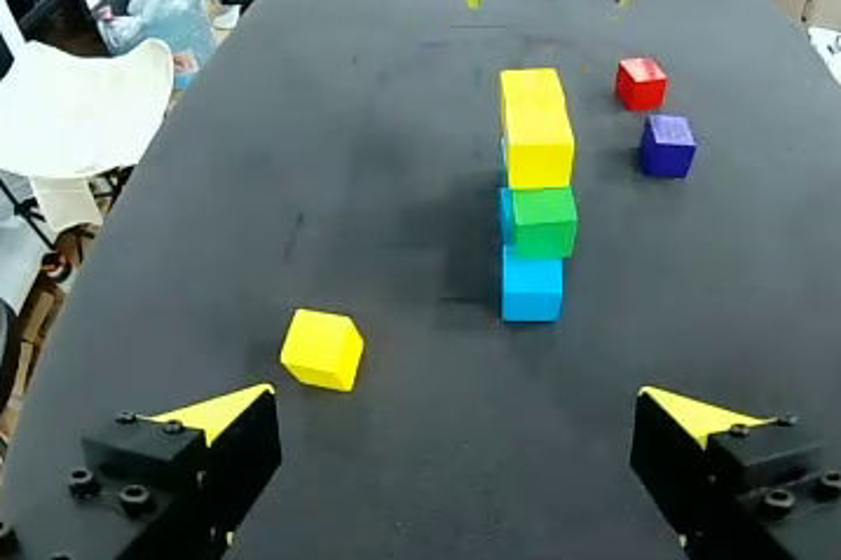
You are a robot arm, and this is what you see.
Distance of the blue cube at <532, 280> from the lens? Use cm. The camera is separated from the blue cube at <532, 280> by 24.6 cm.
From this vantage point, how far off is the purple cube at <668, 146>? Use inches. In camera coordinates, the purple cube at <668, 146> has a depth of 12.0 in.
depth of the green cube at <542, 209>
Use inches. Seen from the camera, the green cube at <542, 209> lies at a depth of 9.3 in.
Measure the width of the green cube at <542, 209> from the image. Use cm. The breadth of the green cube at <542, 209> is about 3.1 cm.
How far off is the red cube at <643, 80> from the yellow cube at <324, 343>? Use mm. The direct distance between the yellow cube at <324, 343> and the red cube at <643, 80> works out to 293 mm.
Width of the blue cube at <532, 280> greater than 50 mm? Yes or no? No.
